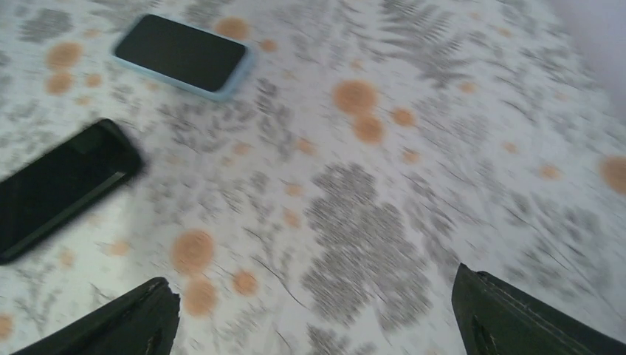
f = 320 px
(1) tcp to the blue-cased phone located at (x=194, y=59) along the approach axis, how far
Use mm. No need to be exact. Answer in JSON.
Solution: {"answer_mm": 293}
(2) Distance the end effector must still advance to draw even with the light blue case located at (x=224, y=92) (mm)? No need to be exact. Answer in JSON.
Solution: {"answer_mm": 263}
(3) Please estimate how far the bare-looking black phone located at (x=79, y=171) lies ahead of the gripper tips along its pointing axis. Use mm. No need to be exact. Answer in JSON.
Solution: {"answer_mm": 197}
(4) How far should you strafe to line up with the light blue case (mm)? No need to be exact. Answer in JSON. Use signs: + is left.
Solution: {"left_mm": 103}
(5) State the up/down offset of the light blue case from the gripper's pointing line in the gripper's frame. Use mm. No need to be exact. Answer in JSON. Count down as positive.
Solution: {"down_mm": -12}
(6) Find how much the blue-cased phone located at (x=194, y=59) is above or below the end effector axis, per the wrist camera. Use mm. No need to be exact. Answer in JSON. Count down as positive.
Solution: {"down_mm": -43}
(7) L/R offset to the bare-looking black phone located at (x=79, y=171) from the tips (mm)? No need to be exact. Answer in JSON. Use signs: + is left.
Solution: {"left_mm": 232}
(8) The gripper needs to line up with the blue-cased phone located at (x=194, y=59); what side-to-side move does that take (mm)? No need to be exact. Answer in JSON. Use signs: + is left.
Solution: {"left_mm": 141}
